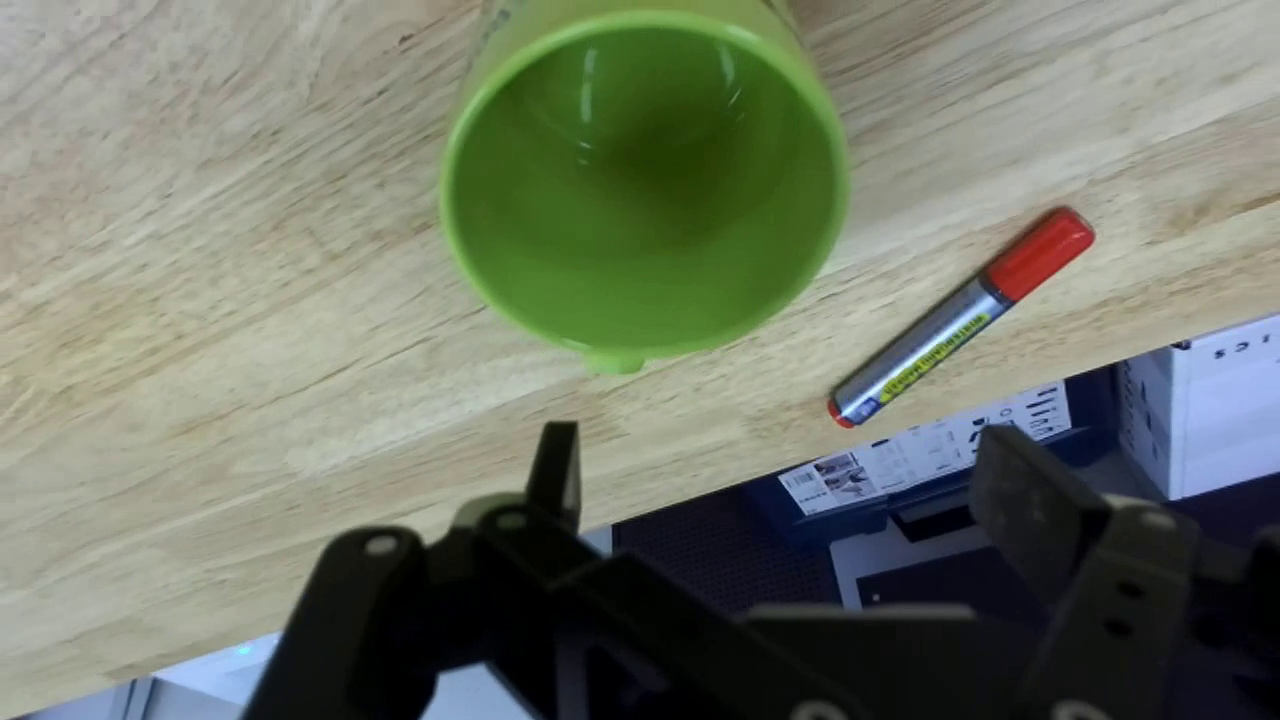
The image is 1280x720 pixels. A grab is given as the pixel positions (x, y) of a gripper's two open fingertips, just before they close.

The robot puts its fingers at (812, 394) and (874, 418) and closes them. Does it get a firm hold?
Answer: No

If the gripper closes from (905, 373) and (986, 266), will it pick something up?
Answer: No

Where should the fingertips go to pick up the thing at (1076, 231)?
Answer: [[889, 296], [992, 349]]

